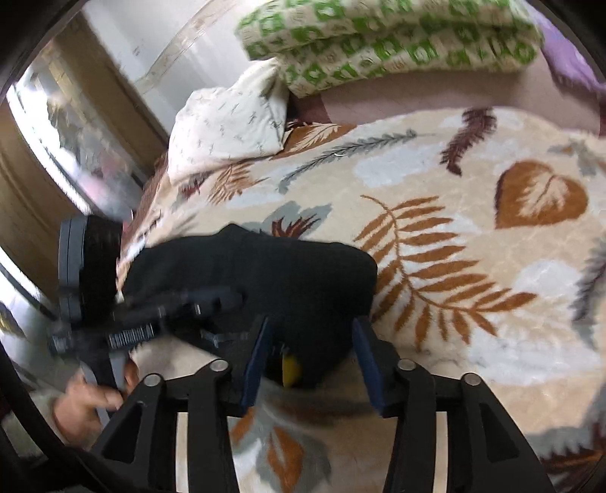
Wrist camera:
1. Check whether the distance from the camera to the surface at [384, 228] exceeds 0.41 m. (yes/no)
no
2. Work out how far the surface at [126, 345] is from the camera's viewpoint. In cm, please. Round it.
11 cm
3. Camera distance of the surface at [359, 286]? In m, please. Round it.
0.16 m
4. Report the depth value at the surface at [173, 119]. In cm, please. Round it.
91 cm
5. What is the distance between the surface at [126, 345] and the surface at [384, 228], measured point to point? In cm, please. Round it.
23 cm
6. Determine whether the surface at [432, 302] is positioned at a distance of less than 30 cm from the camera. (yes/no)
yes
